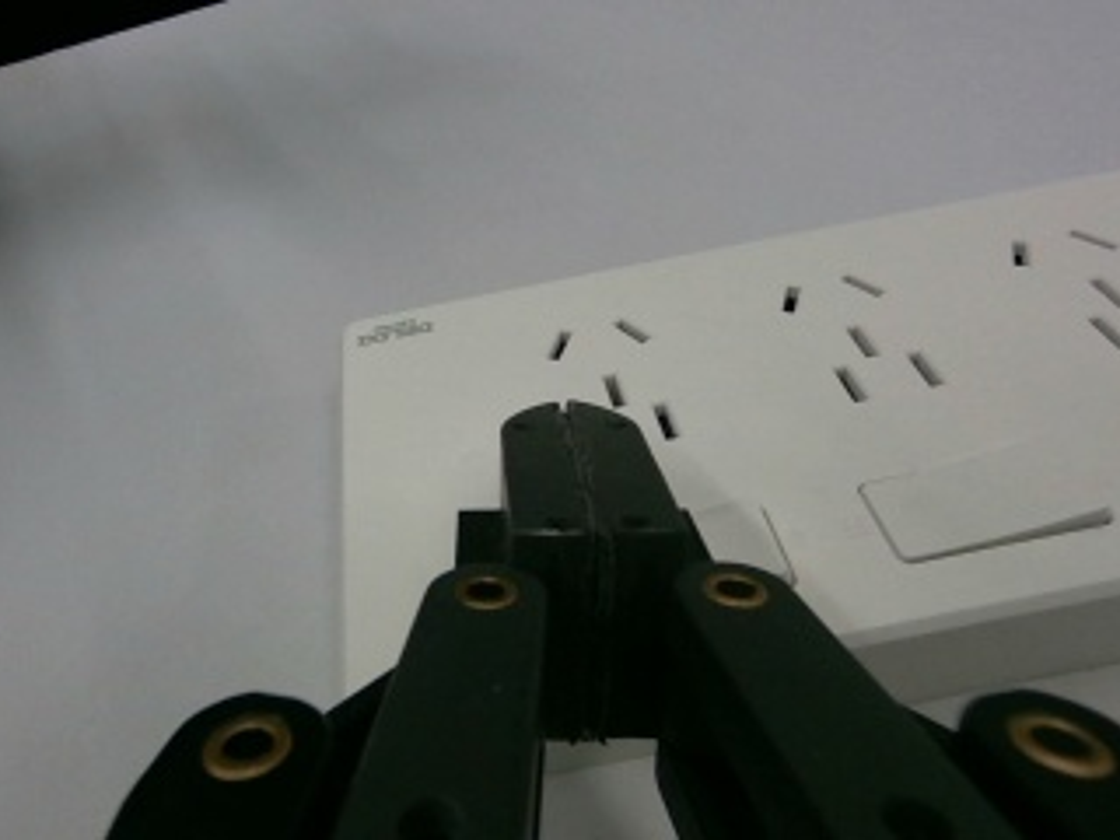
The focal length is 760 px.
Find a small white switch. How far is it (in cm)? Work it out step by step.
Position in the image: (1006, 498)
Opposite edges: (880, 525), (1091, 477)
Size in pixels = √((1091 − 880)² + (525 − 477)²) = 216 px
True size ≈ 3.1 cm
Distance from the camera = focal length × true size ÷ size in pixels = 760 × 3.1 ÷ 216 = 10.9 cm
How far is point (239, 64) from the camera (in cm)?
32.2
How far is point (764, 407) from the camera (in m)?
0.123
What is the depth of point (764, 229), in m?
0.195
